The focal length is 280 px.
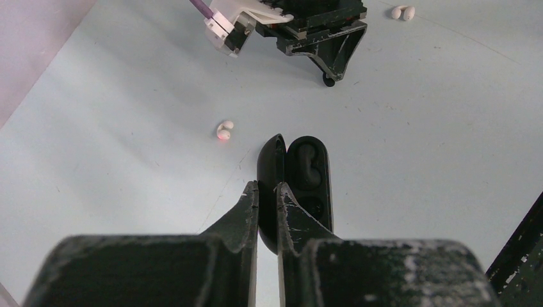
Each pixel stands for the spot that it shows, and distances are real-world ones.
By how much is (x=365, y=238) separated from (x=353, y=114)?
0.158m

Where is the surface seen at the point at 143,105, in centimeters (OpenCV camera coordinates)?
(-20.1, -7.5, 42.5)

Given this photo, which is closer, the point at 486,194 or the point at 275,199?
the point at 275,199

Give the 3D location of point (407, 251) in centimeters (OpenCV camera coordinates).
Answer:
(1.6, 1.2, 3.4)

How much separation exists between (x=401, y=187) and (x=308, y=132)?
134mm

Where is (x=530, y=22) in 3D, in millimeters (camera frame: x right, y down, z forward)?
(316, -162, 338)

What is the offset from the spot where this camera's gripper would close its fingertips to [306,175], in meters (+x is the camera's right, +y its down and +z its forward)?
(0.020, -0.007, 0.006)

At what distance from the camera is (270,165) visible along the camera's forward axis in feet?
0.476

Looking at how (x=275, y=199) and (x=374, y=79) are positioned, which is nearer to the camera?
(x=275, y=199)

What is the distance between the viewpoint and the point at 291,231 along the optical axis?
8.3cm

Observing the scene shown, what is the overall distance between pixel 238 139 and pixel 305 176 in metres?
0.242

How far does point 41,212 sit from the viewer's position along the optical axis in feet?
1.406

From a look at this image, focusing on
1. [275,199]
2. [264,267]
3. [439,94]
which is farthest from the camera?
[439,94]

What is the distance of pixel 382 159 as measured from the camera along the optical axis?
13.56 inches

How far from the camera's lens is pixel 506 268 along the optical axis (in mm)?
300

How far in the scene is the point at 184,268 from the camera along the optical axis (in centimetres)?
3.2

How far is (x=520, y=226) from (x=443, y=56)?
219mm

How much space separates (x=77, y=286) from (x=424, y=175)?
0.365 meters

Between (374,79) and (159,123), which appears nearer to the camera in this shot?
(374,79)

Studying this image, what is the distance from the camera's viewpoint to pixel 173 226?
384mm

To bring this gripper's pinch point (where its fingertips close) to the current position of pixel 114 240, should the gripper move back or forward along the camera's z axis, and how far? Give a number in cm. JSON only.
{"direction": "back", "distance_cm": 11.5}

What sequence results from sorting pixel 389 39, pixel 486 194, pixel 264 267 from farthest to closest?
pixel 389 39, pixel 486 194, pixel 264 267

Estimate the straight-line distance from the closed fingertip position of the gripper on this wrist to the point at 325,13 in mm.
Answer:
191

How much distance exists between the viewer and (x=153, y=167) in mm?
404

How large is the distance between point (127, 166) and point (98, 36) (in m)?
0.239

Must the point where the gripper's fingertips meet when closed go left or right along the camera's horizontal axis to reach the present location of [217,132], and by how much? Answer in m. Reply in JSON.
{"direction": "left", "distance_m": 0.077}

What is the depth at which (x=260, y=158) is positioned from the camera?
0.493 ft
